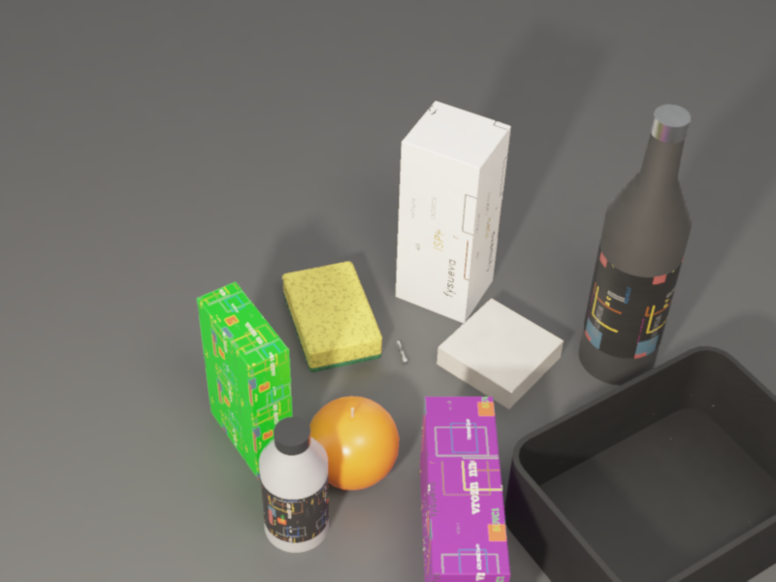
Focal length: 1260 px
I'm trying to figure out if the bottle at (294, 487) or the sponge at (332, 316) is closer to the camera. Which?
The bottle.
How far is point (301, 523) from where the picture was taken?
About 41.7 inches.
distance from camera to the box at (462, 492)?
About 40.0 inches.
Where along the depth axis is point (773, 353), counting from the camera?
About 49.7 inches.
From where this photo was taken, how far away is point (468, 185)?
About 45.4 inches.
distance from camera to point (459, 14)?
About 65.7 inches.
